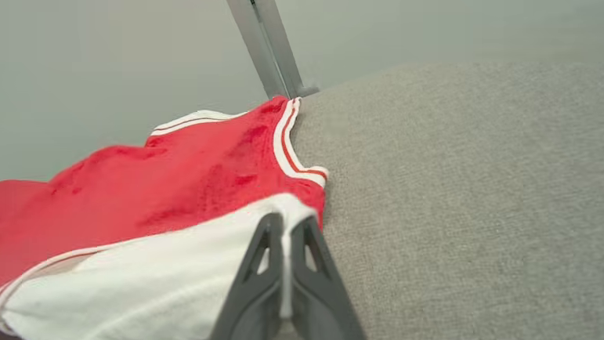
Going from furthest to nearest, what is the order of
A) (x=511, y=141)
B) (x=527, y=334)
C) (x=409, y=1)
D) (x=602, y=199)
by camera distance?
(x=409, y=1) > (x=511, y=141) > (x=602, y=199) > (x=527, y=334)

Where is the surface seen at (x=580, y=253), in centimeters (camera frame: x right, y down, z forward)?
(12.5, 3.8, 17.8)

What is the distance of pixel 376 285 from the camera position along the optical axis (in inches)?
7.62

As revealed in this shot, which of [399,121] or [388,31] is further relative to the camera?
[388,31]

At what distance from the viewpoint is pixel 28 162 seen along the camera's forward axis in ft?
2.476

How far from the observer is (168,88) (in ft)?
2.281

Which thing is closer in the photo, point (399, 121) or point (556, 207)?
point (556, 207)

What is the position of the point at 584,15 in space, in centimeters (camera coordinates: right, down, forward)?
(24.8, -13.6, 35.8)

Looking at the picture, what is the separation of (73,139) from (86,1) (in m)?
0.274

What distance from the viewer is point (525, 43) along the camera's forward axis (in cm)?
34.6

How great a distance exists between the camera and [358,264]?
0.206 meters

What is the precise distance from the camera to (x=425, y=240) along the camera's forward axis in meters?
0.206

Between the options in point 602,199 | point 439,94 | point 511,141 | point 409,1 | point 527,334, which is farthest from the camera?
point 409,1

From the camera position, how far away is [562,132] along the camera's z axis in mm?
241

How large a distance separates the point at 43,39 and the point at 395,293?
0.710 m

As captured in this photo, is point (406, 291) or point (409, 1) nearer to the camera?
point (406, 291)

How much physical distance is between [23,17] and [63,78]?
11.2 centimetres

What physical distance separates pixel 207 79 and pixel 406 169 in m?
0.526

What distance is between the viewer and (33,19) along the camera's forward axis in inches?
23.82

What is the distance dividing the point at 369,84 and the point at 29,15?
0.580 metres

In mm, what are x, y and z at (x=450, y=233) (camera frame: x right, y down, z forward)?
(77, 33, 205)

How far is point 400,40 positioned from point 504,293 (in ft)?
1.885

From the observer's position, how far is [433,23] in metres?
0.661
